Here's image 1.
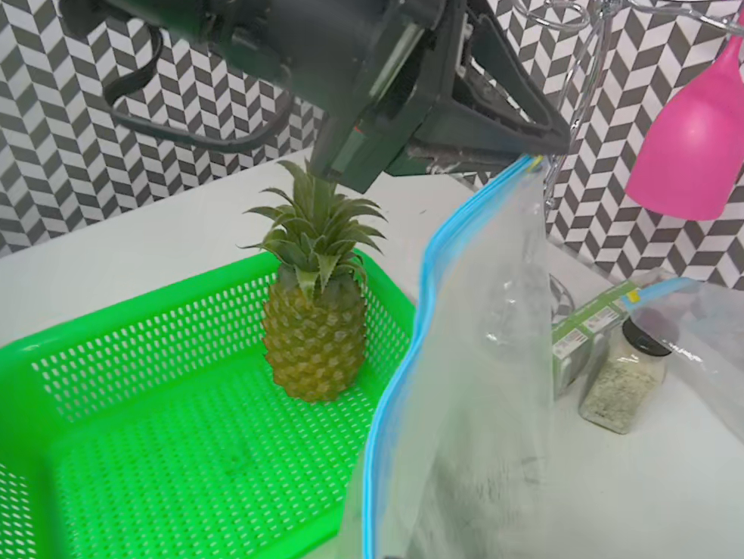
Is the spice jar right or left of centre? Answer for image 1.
Right.
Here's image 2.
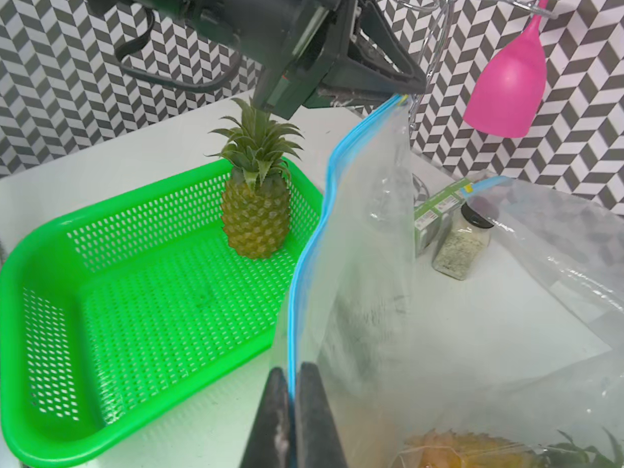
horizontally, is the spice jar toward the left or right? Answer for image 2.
Right.
